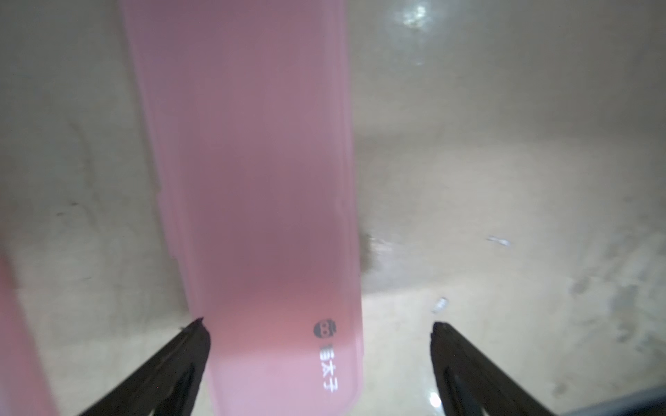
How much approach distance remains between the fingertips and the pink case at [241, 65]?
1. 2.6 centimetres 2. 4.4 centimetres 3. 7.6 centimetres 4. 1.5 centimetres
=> 2.
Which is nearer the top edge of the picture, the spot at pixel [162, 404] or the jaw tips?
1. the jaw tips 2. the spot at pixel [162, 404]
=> 1.
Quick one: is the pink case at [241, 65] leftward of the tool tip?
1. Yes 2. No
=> 1.
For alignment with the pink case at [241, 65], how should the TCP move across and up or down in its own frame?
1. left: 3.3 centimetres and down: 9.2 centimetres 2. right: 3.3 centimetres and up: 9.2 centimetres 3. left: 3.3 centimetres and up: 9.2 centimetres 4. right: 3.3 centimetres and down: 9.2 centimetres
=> 3.
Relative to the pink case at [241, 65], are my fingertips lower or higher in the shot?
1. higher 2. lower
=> 2.
